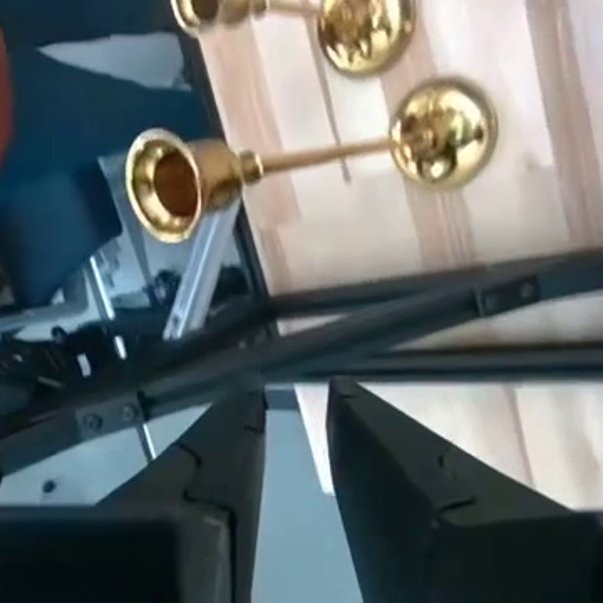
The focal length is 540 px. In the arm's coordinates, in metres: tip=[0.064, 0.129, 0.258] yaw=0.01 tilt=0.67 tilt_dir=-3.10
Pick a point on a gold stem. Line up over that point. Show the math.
Gold stem: at (369, 148)
Going straight down, the gripper lands at: (560, 198)
Gap right in the picture ~ -0.116 m
Gap up in the picture ~ 0.021 m
Picture right, in the arm's axes = (cos(yaw), sin(yaw)) = (cos(0.01), sin(0.01)) = (1.000, 0.010)
Picture up, in the arm's axes = (-sin(yaw), cos(yaw)) = (-0.010, 1.000)
Move = gap right * picture right + gap up * picture up = -0.116 * (1.000, 0.010) + 0.021 * (-0.010, 1.000) = (-0.116, 0.020) m
Target = tip + move = (0.064, 0.129) + (-0.116, 0.020) = (-0.052, 0.149) m
Length of the move = sqrt((-0.116)**2 + 0.020**2) = 0.118 m
Lined up before the move (within 0.02 m)? 0.118 >= 0.02, so no
